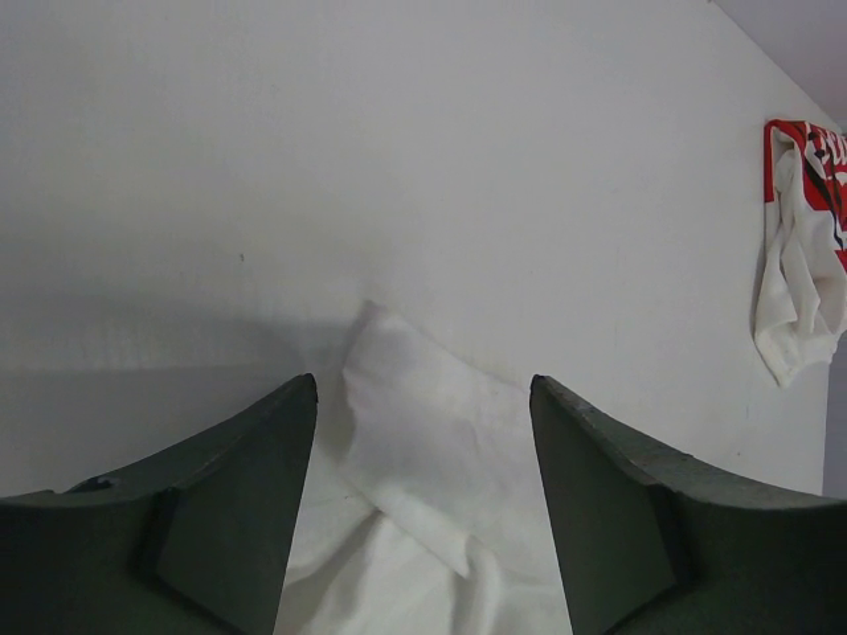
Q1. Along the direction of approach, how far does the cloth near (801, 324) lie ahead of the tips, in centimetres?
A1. 17.8 centimetres

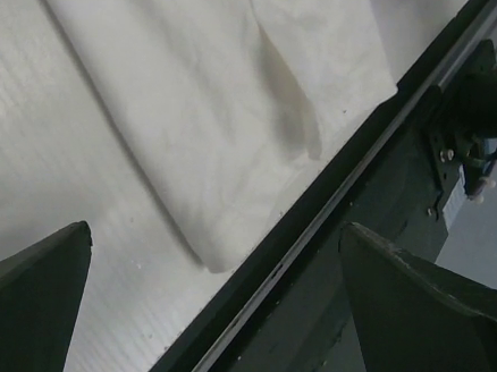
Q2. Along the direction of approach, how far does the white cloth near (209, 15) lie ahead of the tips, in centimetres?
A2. 11.1 centimetres

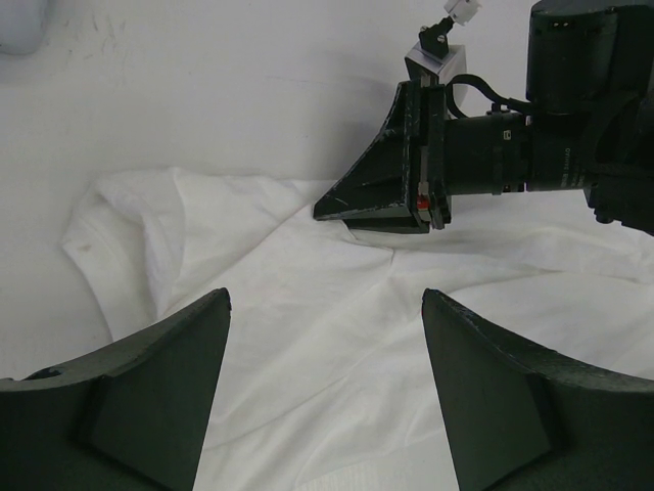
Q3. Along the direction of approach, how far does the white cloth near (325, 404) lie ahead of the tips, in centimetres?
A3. 1.9 centimetres

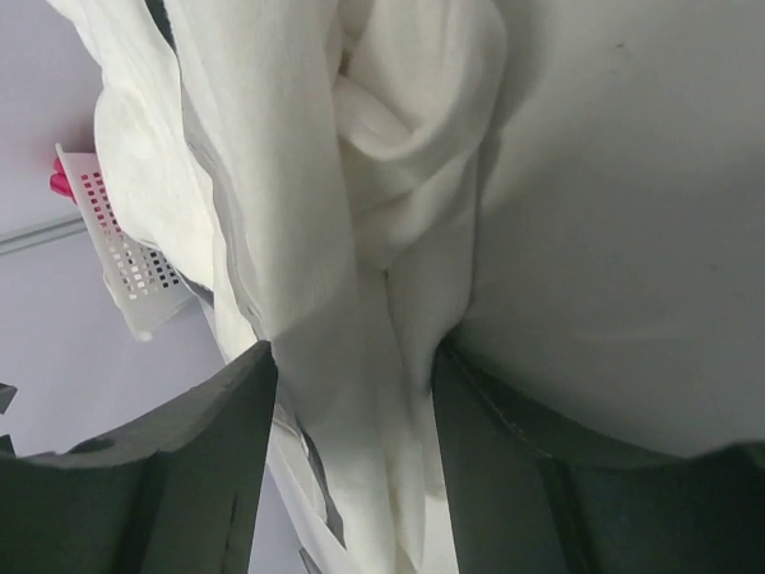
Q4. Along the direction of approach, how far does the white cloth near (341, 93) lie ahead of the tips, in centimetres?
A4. 0.8 centimetres

